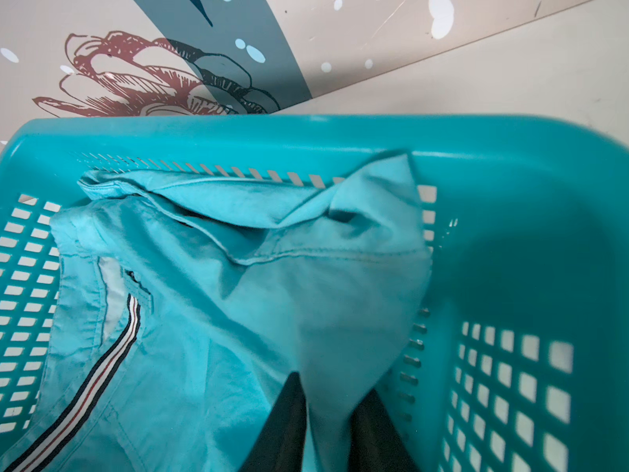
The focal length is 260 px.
**Question:** depth of the surface at x=72, y=207
A rough figure will do.
**Answer:** 23 centimetres.

**Question:** What's nearer the camera in this picture, the surface at x=76, y=452 or the surface at x=327, y=403?
**Answer:** The surface at x=327, y=403.

**Question:** does the surface at x=204, y=57 sit further than 9.4 centimetres away from the lens
**Answer:** Yes.

**Question:** Roughly how much farther back than the surface at x=615, y=162 is the surface at x=32, y=294? A rough figure will do.
**Answer:** 15 centimetres.

**Question:** Depth estimate for the surface at x=306, y=21, please. A rough figure will do.
**Answer:** 20 centimetres.

**Question:** Not the pixel distance, the real one: how far is the surface at x=204, y=57 from the surface at x=32, y=294? A rough figure will do.
**Answer:** 22 centimetres.

